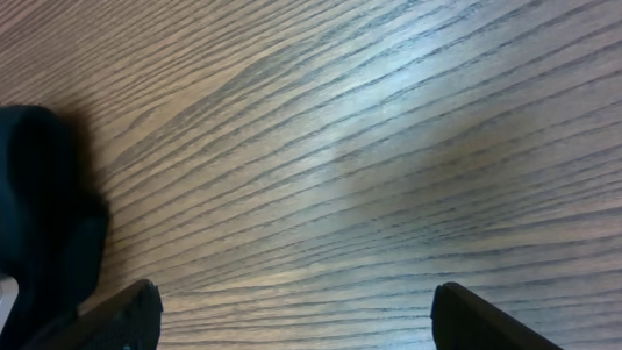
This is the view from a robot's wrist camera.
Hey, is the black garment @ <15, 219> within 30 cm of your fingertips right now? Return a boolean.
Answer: True
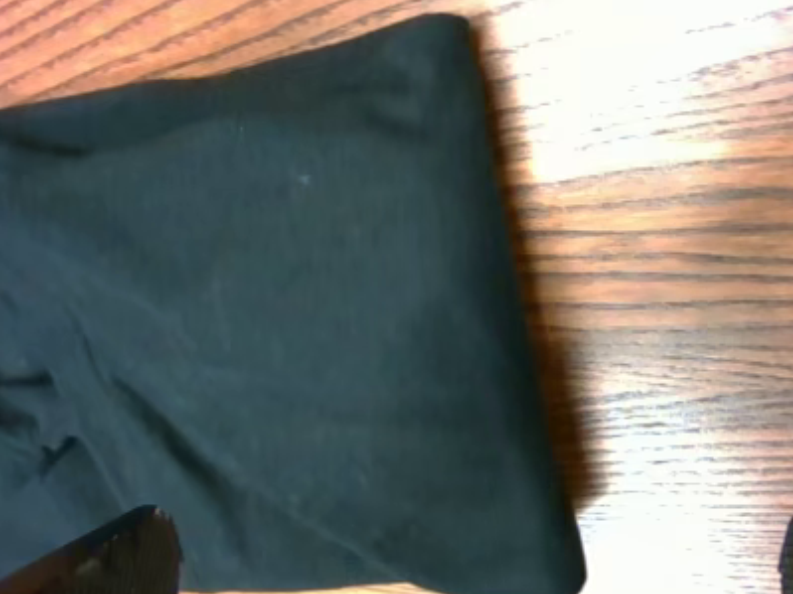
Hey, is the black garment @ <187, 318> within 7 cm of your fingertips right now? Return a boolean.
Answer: False
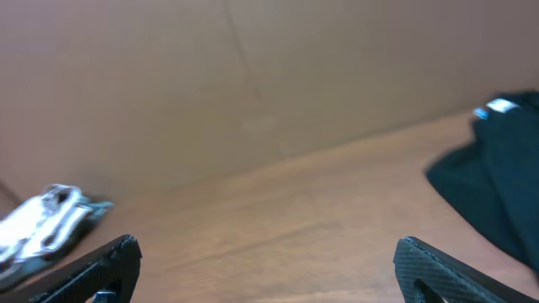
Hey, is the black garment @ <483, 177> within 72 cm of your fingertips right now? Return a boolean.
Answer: True
